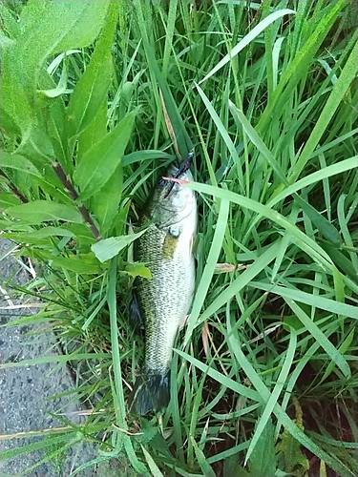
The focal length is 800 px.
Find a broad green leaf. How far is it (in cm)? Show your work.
Position in the image: (103, 158)
Endpoints: (79, 199), (136, 110)
Apparent size = sqrt((136 - 79)^2 + (199 - 110)^2) = 106 px
Physical size ≈ 11.6 cm
Depth = focal length * physical size / apparent size = 800 * 11.6 / 106 = 87.5 cm
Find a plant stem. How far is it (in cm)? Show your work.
Position in the image: (74, 198)
Endpoints: (54, 162), (99, 239)
Apparent size = sqrt((99 - 54)^2 + (239 - 162)^2) = 89 px
Physical size ≈ 9.9 cm
Depth = focal length * physical size / apparent size = 800 * 9.9 / 89 = 89.0 cm
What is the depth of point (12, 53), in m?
0.78
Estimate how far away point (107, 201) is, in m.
0.95
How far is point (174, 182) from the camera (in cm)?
111.9
